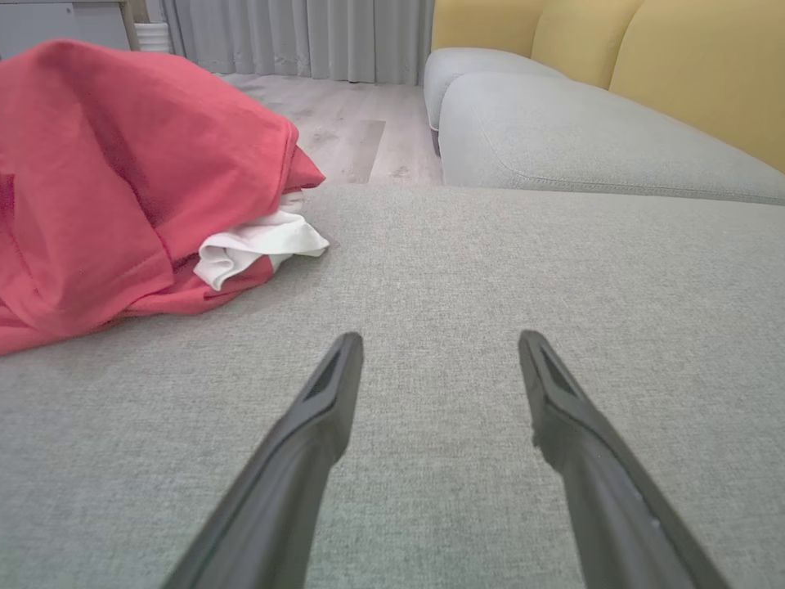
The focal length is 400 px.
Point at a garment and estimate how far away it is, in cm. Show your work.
Pixel: (104, 180)
Edges: (73, 41), (131, 315)
Apparent size = sqrt((131 - 73)^2 + (315 - 41)^2) = 280 px
Physical size: about 12.8 cm
Distance = focal length * physical size / apparent size = 400 * 12.8 / 280 = 18.3 cm
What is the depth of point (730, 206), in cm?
41.0
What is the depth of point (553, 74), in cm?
154.8
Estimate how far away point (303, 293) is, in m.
0.23
